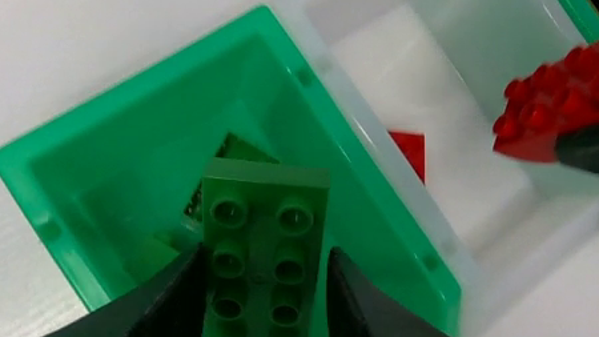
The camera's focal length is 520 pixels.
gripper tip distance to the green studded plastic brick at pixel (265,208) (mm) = 25
